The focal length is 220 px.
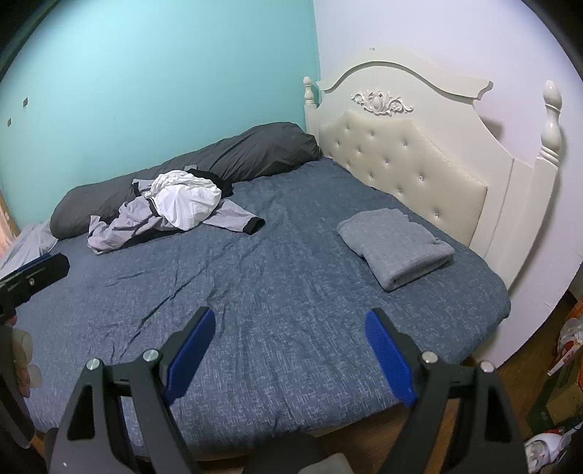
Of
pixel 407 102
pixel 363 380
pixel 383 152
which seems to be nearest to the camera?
pixel 363 380

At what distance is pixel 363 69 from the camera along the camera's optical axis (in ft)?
2.09

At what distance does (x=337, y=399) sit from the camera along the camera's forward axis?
11.99 inches

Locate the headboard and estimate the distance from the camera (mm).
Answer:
[419, 157], 596 mm

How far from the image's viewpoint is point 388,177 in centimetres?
77.9

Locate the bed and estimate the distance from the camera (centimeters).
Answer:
(284, 292), 52.5 centimeters

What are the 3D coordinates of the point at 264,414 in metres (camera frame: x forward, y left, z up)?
(0.297, 0.043, -0.263)

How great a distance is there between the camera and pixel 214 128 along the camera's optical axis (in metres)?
1.12

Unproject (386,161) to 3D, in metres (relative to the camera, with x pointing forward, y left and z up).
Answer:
(0.759, -0.367, 0.351)

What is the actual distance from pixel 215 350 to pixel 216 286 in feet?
0.63

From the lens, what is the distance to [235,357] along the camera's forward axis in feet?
1.29

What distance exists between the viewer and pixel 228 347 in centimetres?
41.4

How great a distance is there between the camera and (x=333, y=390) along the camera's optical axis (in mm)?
318

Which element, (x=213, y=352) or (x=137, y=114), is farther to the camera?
(x=137, y=114)

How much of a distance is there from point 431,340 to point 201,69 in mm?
1545

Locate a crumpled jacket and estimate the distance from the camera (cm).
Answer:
(146, 222), 73.3 cm

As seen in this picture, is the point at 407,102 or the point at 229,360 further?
the point at 407,102

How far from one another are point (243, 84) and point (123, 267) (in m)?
1.15

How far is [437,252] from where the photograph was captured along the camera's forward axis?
445mm

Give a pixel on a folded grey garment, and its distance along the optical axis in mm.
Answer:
[395, 246], 507 mm

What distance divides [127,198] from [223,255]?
72.1 cm
